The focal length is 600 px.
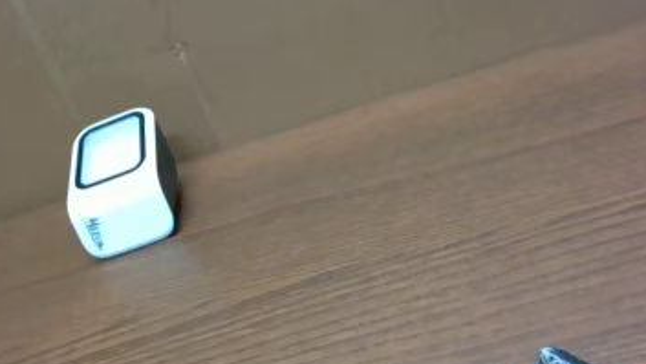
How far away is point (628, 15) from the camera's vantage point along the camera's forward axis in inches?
23.11

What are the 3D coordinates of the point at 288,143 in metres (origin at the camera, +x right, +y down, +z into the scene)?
(-0.037, -0.040, 0.611)

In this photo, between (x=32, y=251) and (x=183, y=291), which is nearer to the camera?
(x=183, y=291)

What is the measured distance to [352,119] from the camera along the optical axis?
60.9cm

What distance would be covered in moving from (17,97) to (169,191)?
24.0 centimetres

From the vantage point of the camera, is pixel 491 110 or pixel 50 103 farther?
pixel 50 103

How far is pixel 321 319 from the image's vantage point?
378 mm

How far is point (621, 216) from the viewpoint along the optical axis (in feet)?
1.242

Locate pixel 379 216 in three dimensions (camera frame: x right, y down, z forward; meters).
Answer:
(0.040, 0.025, 0.453)

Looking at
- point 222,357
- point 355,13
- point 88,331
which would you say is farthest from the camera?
point 355,13

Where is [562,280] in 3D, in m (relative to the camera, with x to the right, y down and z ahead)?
(0.129, 0.054, 0.348)

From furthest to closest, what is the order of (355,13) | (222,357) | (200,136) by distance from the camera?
1. (200,136)
2. (355,13)
3. (222,357)

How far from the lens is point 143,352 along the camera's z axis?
0.399 meters

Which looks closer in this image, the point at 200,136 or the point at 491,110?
the point at 491,110

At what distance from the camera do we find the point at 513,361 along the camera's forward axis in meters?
0.312

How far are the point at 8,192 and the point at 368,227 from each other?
1.558 feet

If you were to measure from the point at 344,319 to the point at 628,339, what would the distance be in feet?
0.481

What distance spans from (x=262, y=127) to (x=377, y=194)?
0.204m

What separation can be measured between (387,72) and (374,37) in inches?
1.52

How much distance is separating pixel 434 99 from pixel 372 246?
0.720 ft

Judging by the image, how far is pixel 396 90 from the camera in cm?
62.0

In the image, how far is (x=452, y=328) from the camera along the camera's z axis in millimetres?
341

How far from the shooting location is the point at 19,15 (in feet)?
1.875
